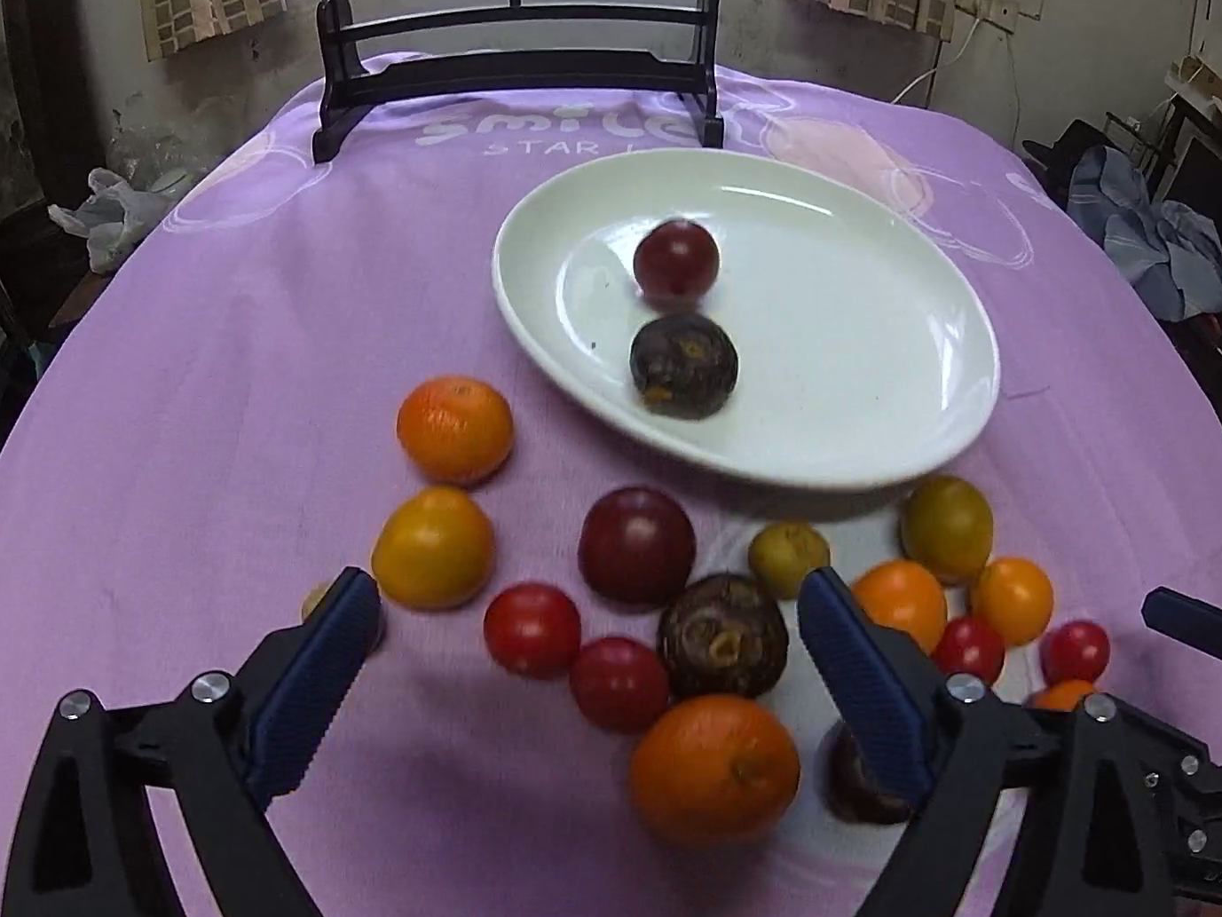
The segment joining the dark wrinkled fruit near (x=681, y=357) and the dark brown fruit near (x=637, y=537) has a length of 3 inches.
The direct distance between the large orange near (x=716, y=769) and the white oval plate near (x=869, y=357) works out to 8 inches.
